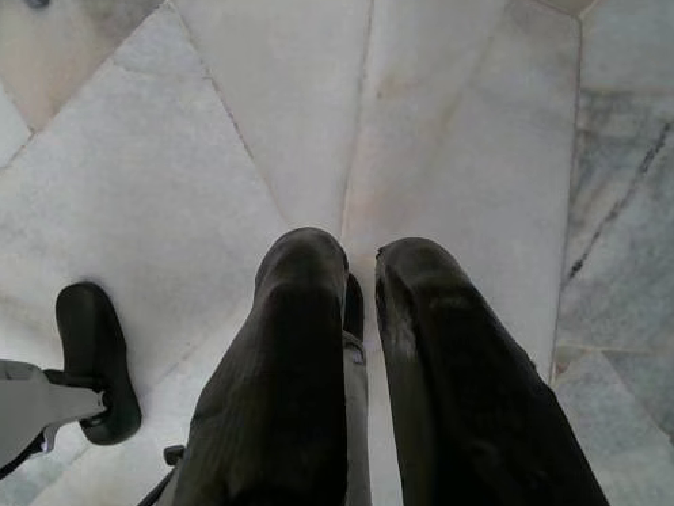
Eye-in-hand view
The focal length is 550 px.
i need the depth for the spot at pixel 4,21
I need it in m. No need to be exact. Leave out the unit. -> 0.65
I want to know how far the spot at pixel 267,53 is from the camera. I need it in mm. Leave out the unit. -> 629
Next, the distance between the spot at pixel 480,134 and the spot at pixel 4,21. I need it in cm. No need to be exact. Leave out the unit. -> 60
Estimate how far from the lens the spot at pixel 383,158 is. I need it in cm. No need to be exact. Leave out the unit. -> 63
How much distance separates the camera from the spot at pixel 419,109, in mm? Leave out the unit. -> 627
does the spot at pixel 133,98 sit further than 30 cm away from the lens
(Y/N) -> Y
